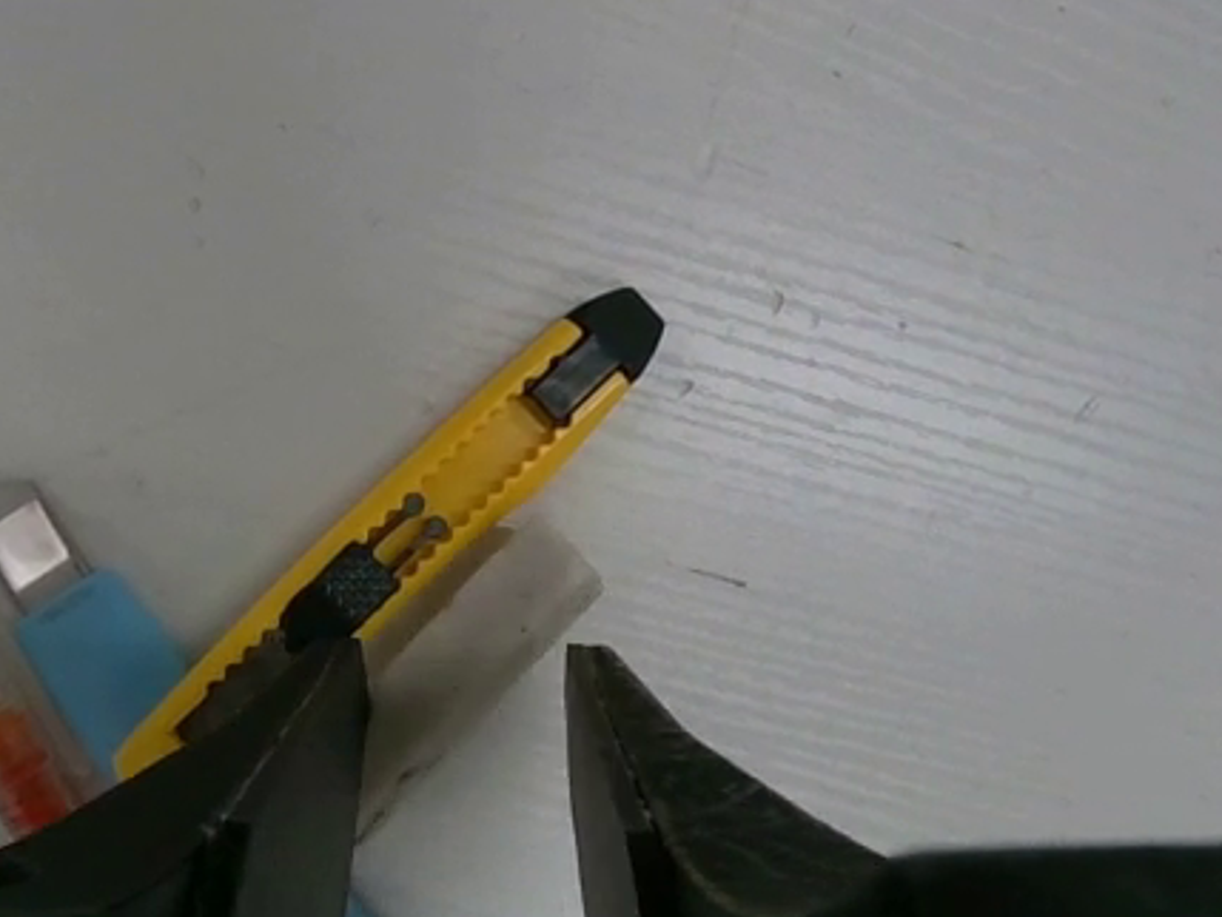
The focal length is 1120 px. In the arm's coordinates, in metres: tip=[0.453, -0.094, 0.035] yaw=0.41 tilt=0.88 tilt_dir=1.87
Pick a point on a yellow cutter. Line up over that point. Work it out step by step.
Yellow cutter: pixel (494, 454)
Spot straight below the gripper: (454, 653)
Gap right in the image: about 0.006 m
Gap up in the image: about 0.029 m
Image right, in the arm's axes = (cos(yaw), sin(yaw)) = (cos(0.41), sin(0.41)) = (0.917, 0.399)
Image up, in the arm's axes = (-sin(yaw), cos(yaw)) = (-0.399, 0.917)
Move = gap right * image right + gap up * image up = 0.006 * (0.917, 0.399) + 0.029 * (-0.399, 0.917) = (-0.006, 0.029) m
Goal = tip + move = (0.453, -0.094) + (-0.006, 0.029) = (0.447, -0.065) m
Length of the move = sqrt((-0.006)^2 + 0.029^2) = 0.030 m
Lined up before the move (within 0.02 m)? 0.030 >= 0.02, so no
